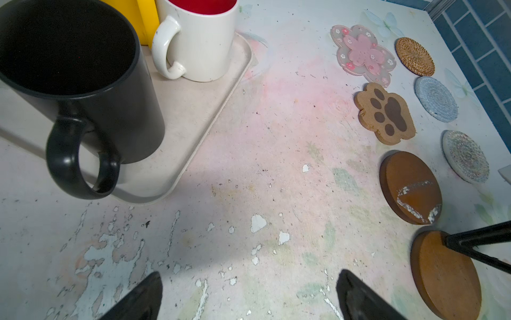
What lateral offset separates the cream tray near (193, 116) from the gripper's fingertips? [centimetres] Reply in plain English.

Approximately 7.0 cm left.

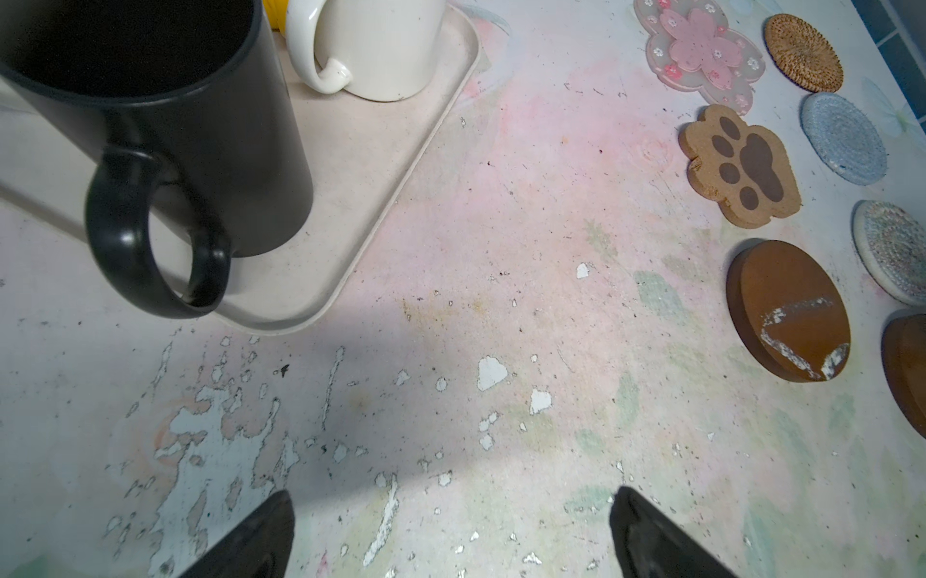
What lateral offset separates the black mug near (200, 150) from the gripper's fingertips? [centimetres] Reply in plain English.

Approximately 8.6 cm left.

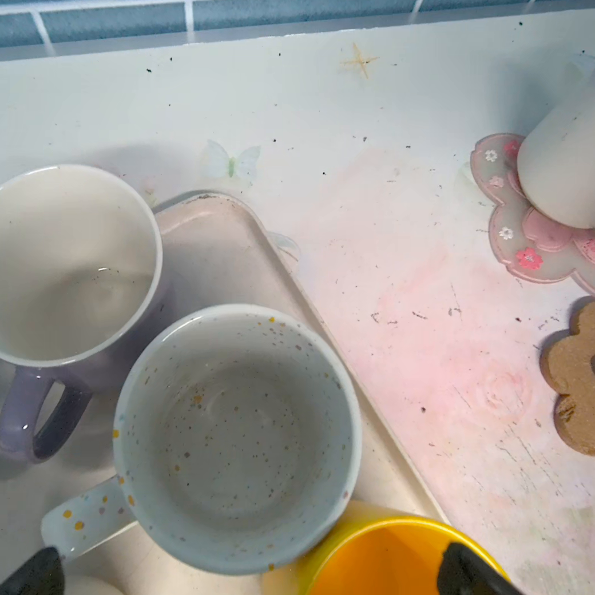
What lateral offset separates the tray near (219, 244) from the gripper's fingertips? [centimetres] Reply in plain English.

Approximately 2.2 cm left.

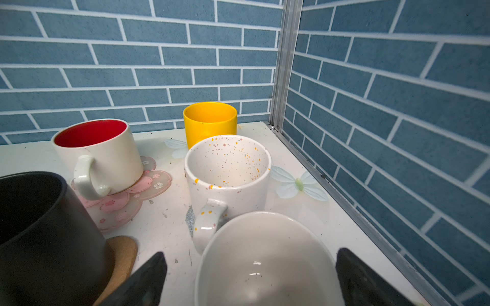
What lateral offset separates the pink flower coaster near (148, 183) from the gripper's fingertips? [centimetres] Reply in plain English.

Approximately 16.5 cm left.

